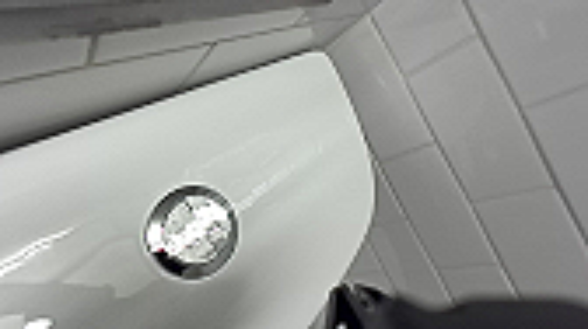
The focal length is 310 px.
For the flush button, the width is 0.05 m.
